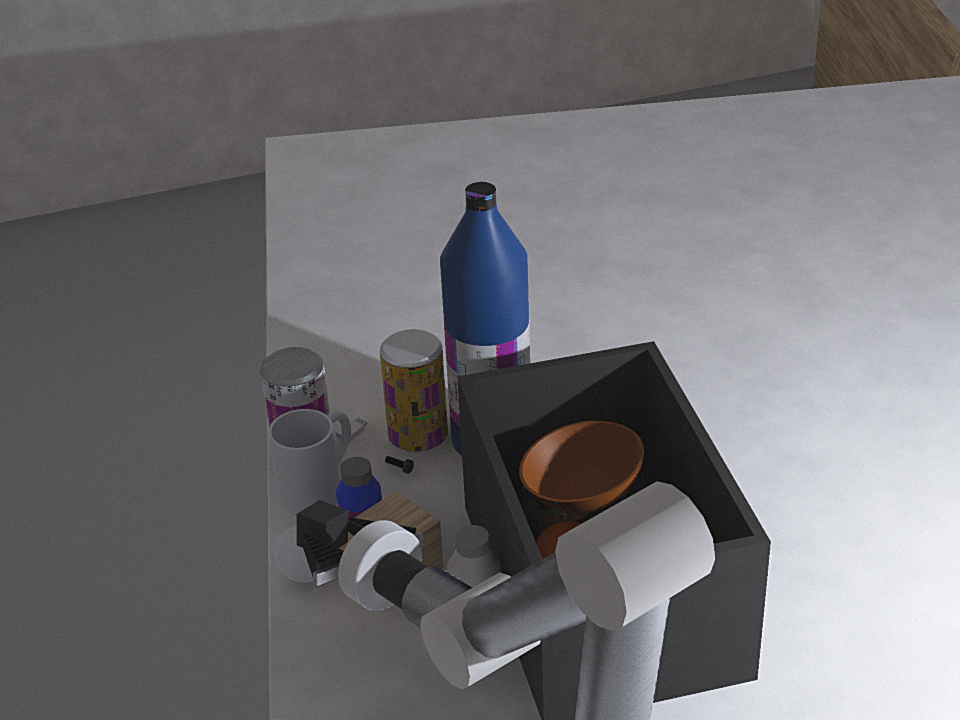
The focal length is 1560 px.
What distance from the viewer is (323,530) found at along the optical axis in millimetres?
1394

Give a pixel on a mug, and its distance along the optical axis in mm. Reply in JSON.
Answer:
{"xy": [310, 462], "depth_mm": 1566}

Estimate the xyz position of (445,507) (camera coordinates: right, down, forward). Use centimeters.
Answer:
(-3.6, 15.2, 161.1)

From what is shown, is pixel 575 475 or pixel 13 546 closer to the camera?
pixel 575 475

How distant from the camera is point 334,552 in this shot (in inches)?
53.50

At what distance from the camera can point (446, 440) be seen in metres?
1.70

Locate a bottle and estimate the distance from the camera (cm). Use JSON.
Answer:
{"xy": [483, 296], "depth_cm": 153.7}

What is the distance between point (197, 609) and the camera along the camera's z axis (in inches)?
106.61

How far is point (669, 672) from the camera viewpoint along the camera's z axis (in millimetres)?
1372

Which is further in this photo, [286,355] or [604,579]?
[286,355]

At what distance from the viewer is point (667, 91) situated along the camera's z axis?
419.4cm

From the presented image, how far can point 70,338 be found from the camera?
338.5 cm

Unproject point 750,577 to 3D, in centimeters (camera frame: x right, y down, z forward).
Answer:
(23.0, 18.5, 132.6)

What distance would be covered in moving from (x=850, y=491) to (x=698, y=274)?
42.7 cm

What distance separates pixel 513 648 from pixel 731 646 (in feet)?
0.87

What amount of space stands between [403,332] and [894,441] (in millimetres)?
537

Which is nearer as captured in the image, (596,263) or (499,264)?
(499,264)

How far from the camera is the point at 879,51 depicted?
3.67m

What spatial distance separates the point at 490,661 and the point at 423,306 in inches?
28.95
